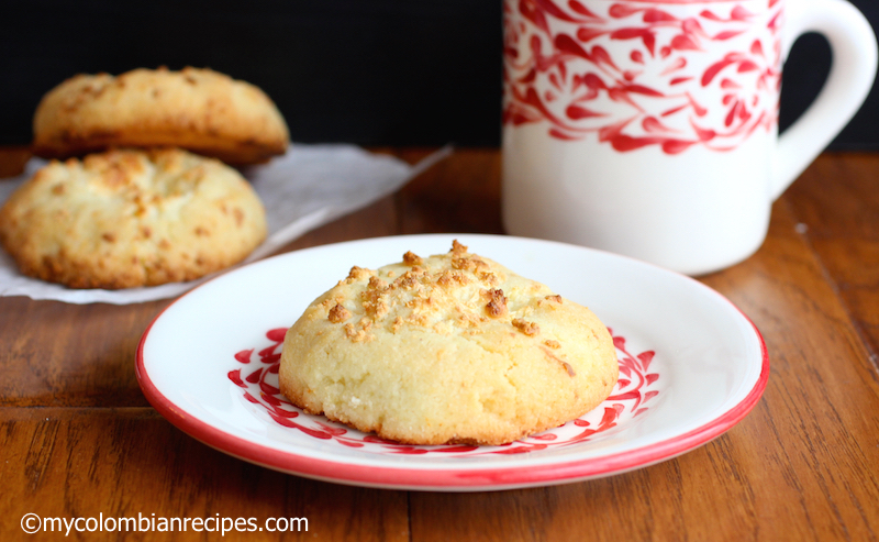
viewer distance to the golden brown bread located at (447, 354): 0.316 m
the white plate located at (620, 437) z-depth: 0.310 m
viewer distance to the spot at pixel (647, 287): 0.384 m
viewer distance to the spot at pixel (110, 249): 0.429 m
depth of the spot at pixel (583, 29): 0.404 m
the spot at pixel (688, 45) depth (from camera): 0.399 m
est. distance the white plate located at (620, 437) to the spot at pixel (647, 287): 0.084 m
